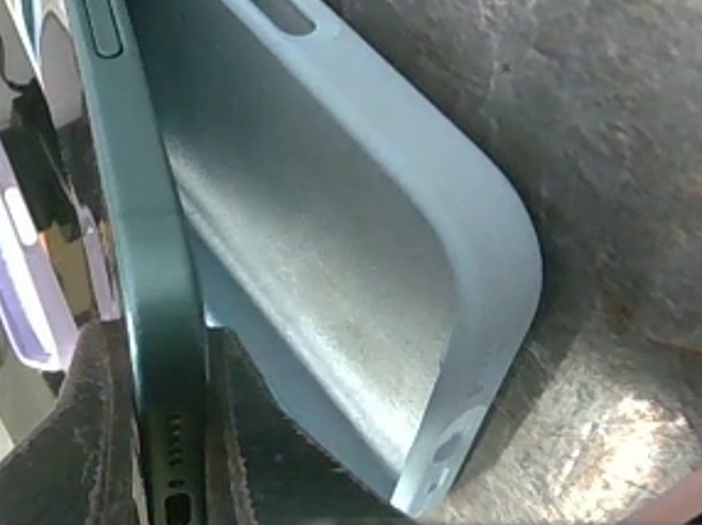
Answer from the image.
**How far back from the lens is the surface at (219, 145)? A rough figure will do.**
About 0.17 m.

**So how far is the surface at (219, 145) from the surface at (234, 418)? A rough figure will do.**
About 0.08 m.

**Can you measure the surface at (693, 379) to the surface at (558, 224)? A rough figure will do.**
About 0.02 m.

